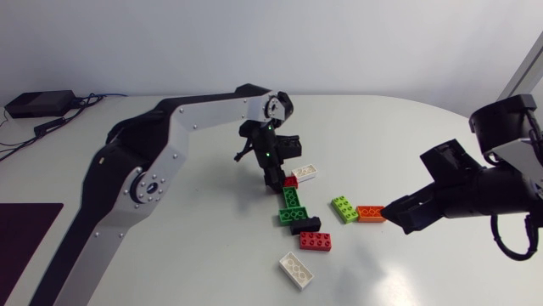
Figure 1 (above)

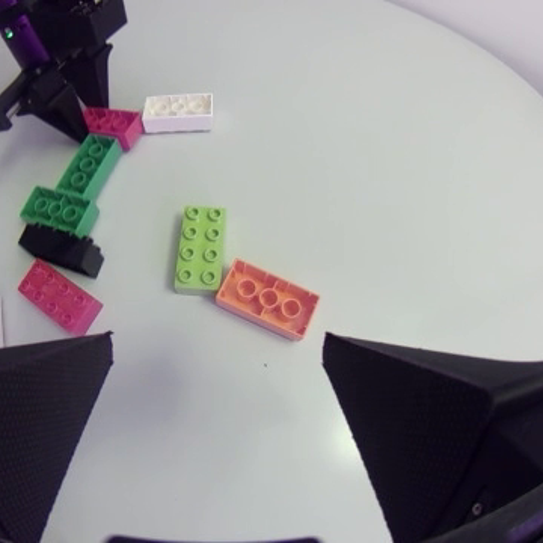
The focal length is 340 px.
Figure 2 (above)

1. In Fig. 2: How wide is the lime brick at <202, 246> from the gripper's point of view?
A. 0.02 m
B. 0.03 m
B. 0.03 m
